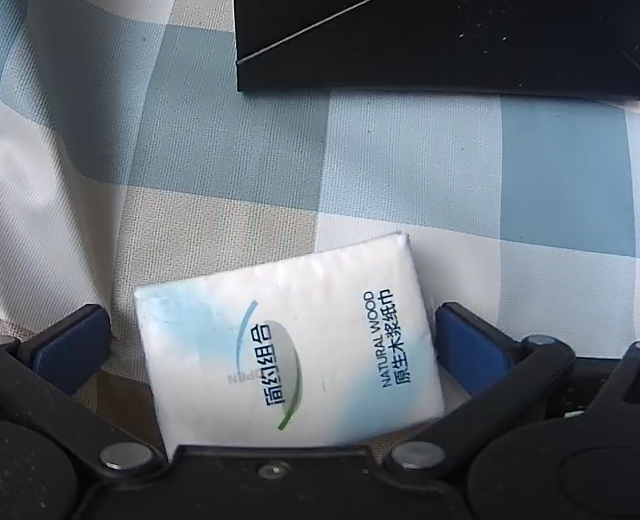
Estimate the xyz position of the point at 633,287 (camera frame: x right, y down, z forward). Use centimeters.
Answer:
(11.9, 1.4, 16.2)

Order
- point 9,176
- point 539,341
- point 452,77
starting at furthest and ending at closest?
point 452,77 > point 9,176 > point 539,341

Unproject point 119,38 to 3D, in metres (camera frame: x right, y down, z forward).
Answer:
(-0.069, -0.076, 0.150)

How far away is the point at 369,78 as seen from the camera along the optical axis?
150 mm

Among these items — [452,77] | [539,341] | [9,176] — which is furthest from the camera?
[452,77]

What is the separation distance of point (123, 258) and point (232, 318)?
0.048 m

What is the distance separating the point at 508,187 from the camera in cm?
16.1

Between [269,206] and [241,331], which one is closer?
[241,331]

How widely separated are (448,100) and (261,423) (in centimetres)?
12.1

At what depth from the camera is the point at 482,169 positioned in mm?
161

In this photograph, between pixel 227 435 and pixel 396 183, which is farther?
pixel 396 183

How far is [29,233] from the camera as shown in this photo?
12.7 cm

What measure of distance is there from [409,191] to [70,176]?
10.5 centimetres

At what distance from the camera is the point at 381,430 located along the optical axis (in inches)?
4.73

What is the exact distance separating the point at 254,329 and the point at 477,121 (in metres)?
0.105

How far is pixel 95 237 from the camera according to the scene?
0.135 metres

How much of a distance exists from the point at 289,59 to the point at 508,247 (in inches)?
3.68

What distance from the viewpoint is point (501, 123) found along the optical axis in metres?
0.164

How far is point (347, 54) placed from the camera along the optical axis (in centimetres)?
14.2

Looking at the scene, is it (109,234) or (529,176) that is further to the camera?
(529,176)

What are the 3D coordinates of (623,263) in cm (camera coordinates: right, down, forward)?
(11.5, 0.5, 16.3)

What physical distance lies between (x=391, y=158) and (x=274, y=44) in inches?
2.06

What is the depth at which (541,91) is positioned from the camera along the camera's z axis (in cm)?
16.1
